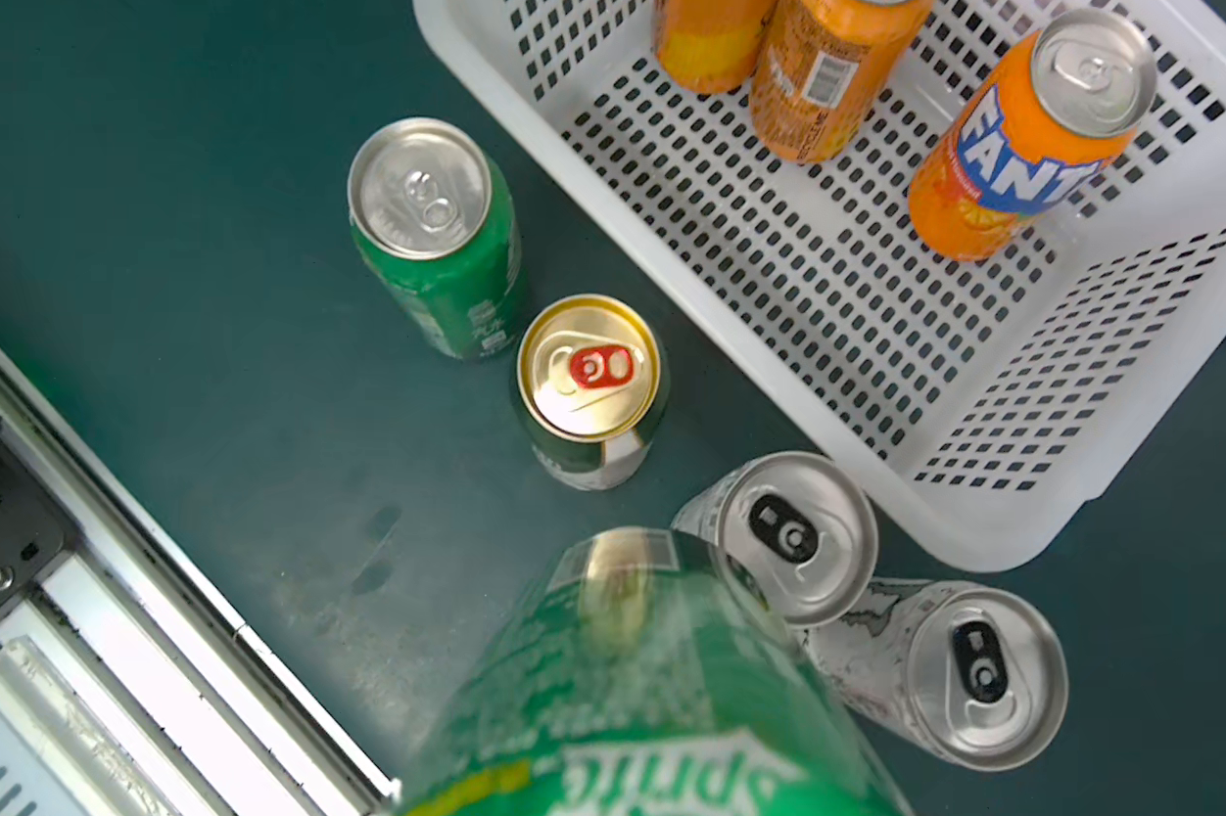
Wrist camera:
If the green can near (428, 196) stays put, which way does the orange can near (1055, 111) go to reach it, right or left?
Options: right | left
left
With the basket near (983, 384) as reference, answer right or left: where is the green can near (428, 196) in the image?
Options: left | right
left
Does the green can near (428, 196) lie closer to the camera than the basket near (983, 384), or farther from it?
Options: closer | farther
closer
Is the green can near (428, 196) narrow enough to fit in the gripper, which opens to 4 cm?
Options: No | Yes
No
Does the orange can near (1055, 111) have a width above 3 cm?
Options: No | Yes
Yes
